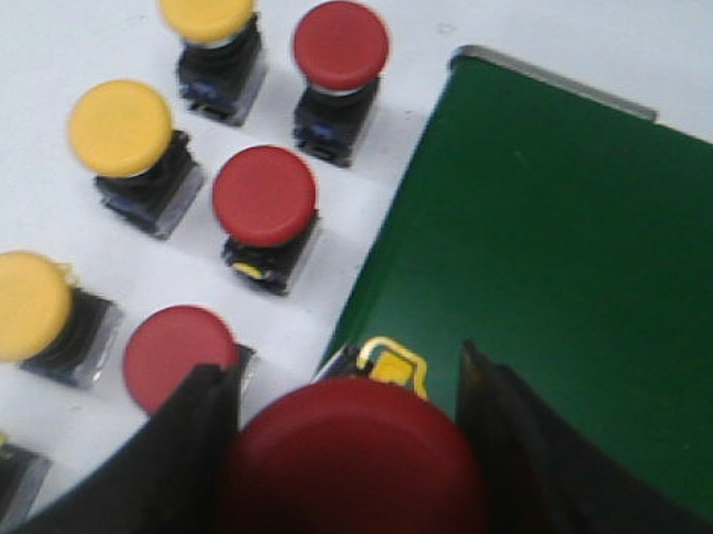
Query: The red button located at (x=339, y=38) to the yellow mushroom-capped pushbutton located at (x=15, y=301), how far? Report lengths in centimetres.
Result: 15.2 centimetres
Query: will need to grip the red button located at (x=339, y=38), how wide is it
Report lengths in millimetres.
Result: 36 millimetres
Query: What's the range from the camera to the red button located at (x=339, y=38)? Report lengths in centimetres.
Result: 28.9 centimetres
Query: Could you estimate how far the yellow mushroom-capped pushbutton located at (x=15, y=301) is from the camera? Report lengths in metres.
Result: 0.260 metres
